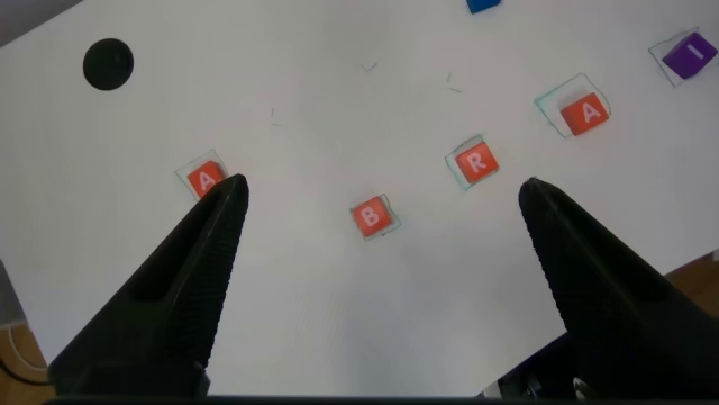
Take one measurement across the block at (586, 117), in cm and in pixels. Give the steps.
Actual size ≈ 2.9 cm
Opposite edges: (577, 101), (592, 127)
Size in the image = √((592 - 577)² + (127 - 101)²) = 30 px
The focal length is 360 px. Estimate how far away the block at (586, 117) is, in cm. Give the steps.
Distance from the camera = focal length · actual size / size in the image = 360 · 2.9 / 30 = 34.8 cm
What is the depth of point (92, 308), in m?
0.381
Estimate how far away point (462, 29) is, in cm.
37.3
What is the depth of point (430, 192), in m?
0.364
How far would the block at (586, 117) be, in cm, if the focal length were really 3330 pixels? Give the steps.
Distance from the camera = focal length · actual size / size in the image = 3330 · 2.9 / 30 = 321.9 cm
